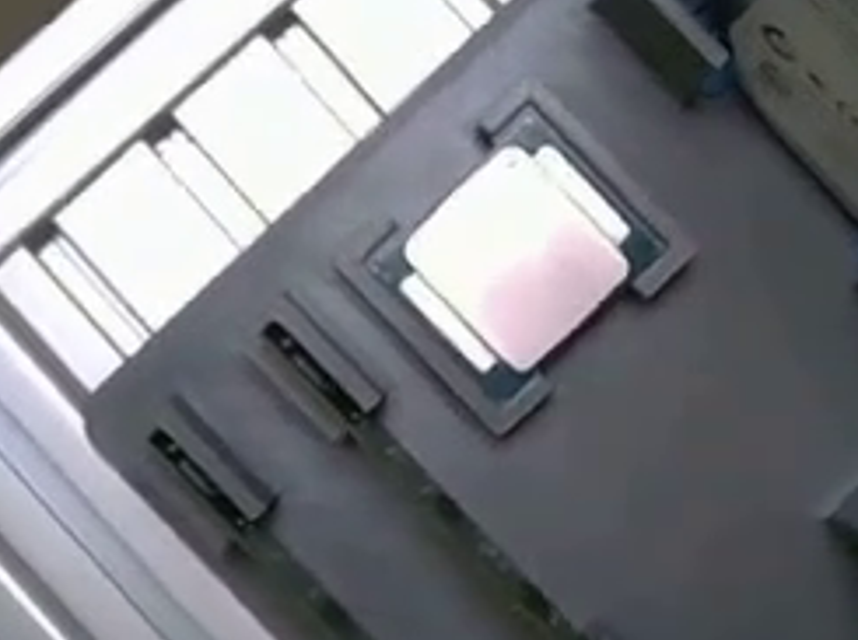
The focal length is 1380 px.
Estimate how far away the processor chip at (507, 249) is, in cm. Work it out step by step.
Physical span ≈ 4.2 cm
Opposite edges: (452, 194), (581, 323)
Span in pixels = √((581 − 452)² + (323 − 194)²) = 182 px
Distance = focal length × physical span / span in pixels = 1380 × 4.2 / 182 = 31.8 cm
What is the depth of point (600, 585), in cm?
33.5
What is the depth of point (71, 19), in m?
0.346
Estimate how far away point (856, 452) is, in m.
0.335
